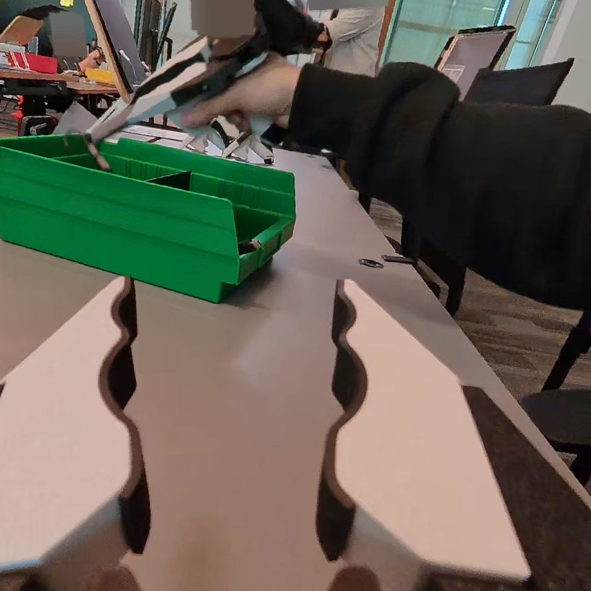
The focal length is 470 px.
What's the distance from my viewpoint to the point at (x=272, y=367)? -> 35.9 cm
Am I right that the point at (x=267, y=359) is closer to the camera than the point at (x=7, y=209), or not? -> yes
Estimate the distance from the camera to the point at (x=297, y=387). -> 33.9 cm
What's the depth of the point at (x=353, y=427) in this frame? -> 8.3 cm
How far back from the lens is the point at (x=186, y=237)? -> 41.8 cm
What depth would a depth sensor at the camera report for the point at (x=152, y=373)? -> 31.8 cm
